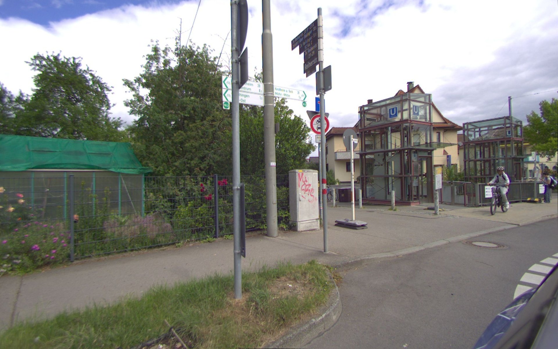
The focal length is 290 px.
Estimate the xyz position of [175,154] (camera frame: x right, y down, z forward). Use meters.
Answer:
(-3.39, -0.54, 9.84)

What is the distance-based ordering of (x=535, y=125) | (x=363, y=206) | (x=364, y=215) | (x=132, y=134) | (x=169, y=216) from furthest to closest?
1. (x=535, y=125)
2. (x=363, y=206)
3. (x=364, y=215)
4. (x=132, y=134)
5. (x=169, y=216)

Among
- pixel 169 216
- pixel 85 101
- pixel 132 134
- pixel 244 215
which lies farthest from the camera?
pixel 85 101

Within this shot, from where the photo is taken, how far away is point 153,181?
9.64 m

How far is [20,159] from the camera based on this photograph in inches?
271

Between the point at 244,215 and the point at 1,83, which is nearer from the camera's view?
the point at 244,215

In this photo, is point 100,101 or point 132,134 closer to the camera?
point 132,134

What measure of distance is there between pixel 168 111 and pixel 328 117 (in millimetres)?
6365

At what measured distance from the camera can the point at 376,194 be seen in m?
14.7

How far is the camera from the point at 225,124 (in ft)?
31.5

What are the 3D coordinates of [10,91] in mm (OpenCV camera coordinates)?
(-15750, -4580, 17193)

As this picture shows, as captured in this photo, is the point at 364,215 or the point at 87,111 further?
the point at 87,111

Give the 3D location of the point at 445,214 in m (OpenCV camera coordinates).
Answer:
(6.03, 1.46, 10.20)

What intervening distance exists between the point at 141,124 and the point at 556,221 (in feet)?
44.5

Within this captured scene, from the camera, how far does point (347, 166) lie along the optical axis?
42664 millimetres

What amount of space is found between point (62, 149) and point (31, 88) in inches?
622

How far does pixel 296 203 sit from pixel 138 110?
16.9 ft

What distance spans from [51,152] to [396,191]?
11882mm

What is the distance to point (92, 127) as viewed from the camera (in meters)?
17.4

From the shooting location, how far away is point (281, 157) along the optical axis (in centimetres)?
823

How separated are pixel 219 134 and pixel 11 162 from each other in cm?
494

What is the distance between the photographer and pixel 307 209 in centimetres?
729

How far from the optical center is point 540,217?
9.37 metres
